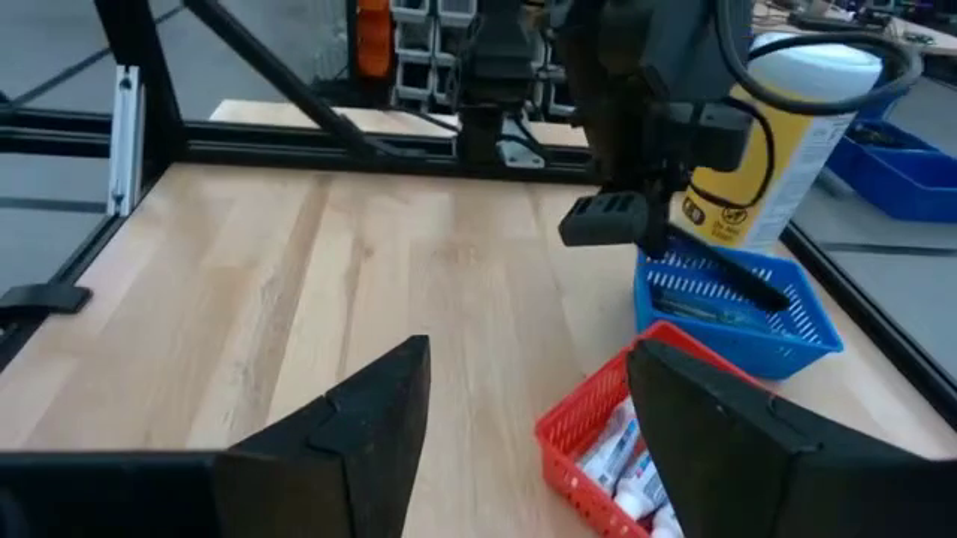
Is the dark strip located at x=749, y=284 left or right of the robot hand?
right
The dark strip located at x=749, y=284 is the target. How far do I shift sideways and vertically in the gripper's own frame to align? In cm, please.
right by 24.1 centimeters, down by 11.4 centimeters
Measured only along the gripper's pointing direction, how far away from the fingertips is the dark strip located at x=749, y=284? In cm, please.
32.1 centimeters
